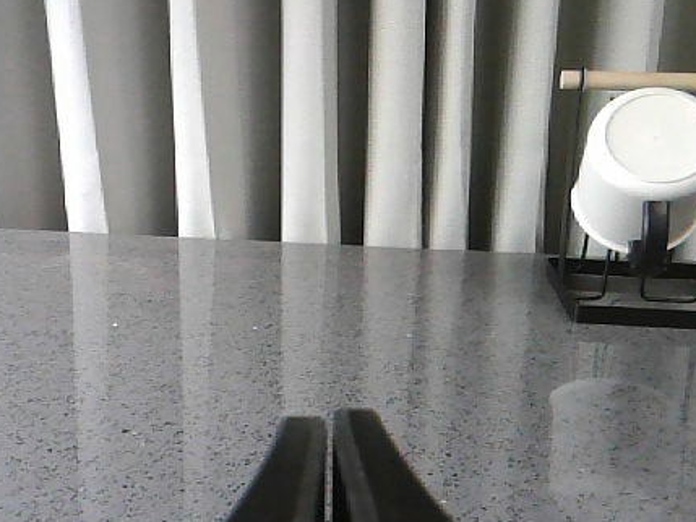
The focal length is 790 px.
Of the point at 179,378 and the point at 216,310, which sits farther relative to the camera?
the point at 216,310

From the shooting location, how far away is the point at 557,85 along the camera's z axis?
2.457 ft

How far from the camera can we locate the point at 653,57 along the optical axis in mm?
723

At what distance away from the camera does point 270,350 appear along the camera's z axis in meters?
0.529

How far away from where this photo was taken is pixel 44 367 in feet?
1.623

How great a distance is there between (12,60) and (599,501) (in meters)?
0.725

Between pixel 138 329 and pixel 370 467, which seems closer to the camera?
pixel 370 467

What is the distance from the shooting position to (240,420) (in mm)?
432

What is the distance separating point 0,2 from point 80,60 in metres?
0.118

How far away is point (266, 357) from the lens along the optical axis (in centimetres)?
51.7

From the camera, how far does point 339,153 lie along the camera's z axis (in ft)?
2.636

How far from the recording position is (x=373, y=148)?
782 mm

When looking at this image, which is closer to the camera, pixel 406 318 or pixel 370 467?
pixel 370 467

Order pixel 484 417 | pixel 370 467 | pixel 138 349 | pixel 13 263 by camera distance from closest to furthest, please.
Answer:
pixel 370 467 → pixel 484 417 → pixel 138 349 → pixel 13 263

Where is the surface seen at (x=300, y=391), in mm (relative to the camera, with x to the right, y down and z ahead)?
(-28, 77, 470)

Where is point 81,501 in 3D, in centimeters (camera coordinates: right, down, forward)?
(-11.9, 10.8, 35.6)

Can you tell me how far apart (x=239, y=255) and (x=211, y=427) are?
0.343 m

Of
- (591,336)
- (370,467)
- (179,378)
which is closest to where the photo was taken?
(370,467)

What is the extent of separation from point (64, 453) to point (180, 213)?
44.7 cm

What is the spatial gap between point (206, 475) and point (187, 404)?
79 millimetres

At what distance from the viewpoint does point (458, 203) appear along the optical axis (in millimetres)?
782

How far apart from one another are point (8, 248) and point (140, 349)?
0.299 m

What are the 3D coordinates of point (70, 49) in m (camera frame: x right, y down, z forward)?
(-0.269, -0.205, 0.777)
